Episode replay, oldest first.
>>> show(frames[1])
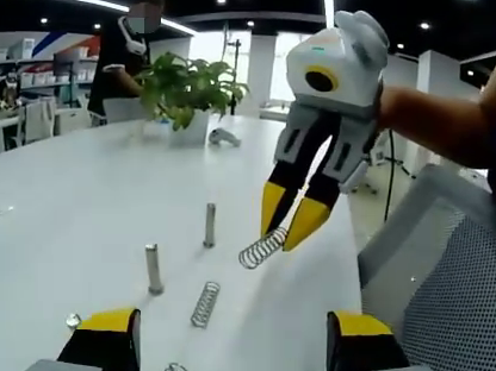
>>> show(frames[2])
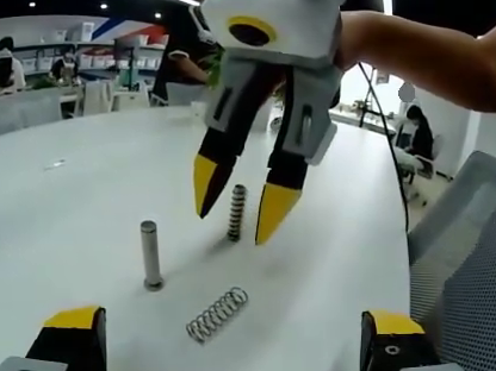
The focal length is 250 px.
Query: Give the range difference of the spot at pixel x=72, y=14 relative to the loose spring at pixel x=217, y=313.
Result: 108.3 in
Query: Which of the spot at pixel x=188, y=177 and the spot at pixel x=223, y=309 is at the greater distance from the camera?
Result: the spot at pixel x=188, y=177
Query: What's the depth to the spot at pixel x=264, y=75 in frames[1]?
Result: 194.0 in
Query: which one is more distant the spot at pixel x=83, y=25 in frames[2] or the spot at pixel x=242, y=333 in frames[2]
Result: the spot at pixel x=83, y=25 in frames[2]
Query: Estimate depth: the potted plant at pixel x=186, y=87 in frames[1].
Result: 29.0 in
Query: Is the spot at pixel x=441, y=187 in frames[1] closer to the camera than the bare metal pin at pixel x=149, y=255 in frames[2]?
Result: nope
